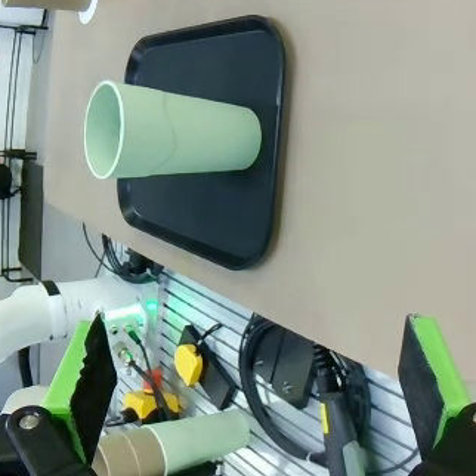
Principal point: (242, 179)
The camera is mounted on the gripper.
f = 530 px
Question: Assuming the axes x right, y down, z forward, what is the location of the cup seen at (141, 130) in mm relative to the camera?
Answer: [-85, -44, 440]

